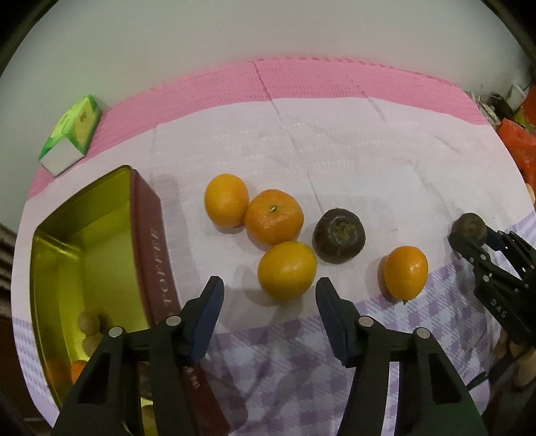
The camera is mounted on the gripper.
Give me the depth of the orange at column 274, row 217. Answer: 128 millimetres.
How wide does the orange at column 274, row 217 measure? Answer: 38 millimetres.
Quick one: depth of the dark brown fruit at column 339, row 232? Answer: 132 millimetres.
